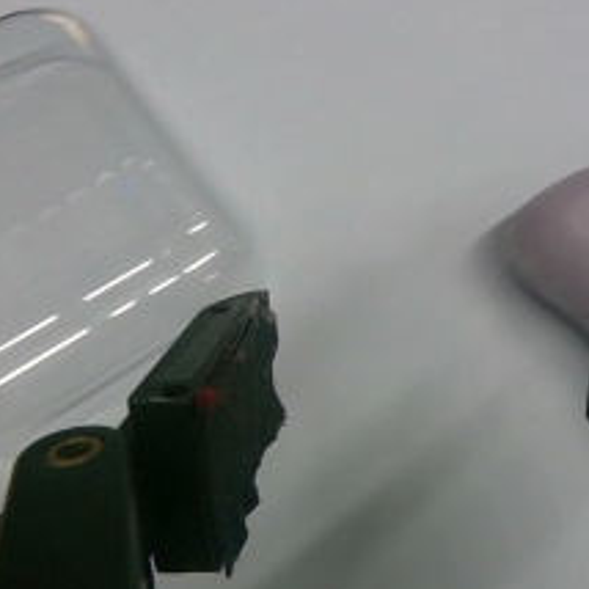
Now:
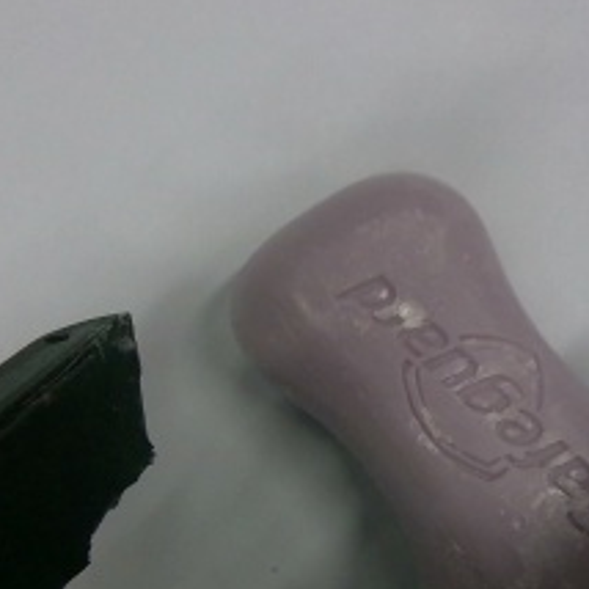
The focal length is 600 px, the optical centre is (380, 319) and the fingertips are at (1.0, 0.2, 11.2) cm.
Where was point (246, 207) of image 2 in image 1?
[491, 190]
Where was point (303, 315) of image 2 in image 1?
[576, 230]
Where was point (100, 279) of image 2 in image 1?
[399, 226]
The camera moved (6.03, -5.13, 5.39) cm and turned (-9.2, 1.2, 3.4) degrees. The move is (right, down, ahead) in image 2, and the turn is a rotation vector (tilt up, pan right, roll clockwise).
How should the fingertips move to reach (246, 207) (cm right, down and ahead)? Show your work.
In image 1: (491, 190)
Lens distortion: small
Corrected for the turn = (491, 190) rotated by (9.2, -1.2, -3.4) degrees = (472, 79)
Disparity in x = 472 - 246 = 226 px
Pixels from centre = 472 - 380 = 92 px
Depth = (focal length * move right - pixels from centre * move ahead) / disparity = (600 * 6.03 - 92 * 5.39) / 226 = (3618 - 495.88) / 226 = 3122.12 / 226 = 13.8 cm
Right of the camera = (x - centre x) * depth / focal length = (246 - 380) * 13.8 / 600 = -3.1 cm
Down from the camera = (y - centre y) * depth / focal length = (207 - 319) * 13.8 / 600 = -2.6 cm
Offset = (right, down, depth) - fingertips = (-3.1, -2.6, 13.8) - (1.0, 0.2, 11.2) = (-4.1, -2.8, 2.6) cm
Between the fingers? no
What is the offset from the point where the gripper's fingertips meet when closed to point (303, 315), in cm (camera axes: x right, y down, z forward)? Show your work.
In image 1: (576, 230)
Lens distortion: small
Corrected for the turn = (576, 230) rotated by (9.2, -1.2, -3.4) degrees = (561, 118)
Disparity in x = 561 - 303 = 258 px
Pixels from centre = 561 - 380 = 181 px
Depth = (focal length * move right - pixels from centre * move ahead) / disparity = (600 * 6.03 - 181 * 5.39) / 258 = (3618 - 975.59) / 258 = 2642.41 / 258 = 10.2 cm
Right of the camera = (x - centre x) * depth / focal length = (303 - 380) * 10.2 / 600 = -1.3 cm
Down from the camera = (y - centre y) * depth / focal length = (315 - 319) * 10.2 / 600 = -0.1 cm
Offset = (right, down, depth) - fingertips = (-1.3, -0.1, 10.2) - (1.0, 0.2, 11.2) = (-2.3, -0.3, -1.0) cm
Between the fingers? maybe
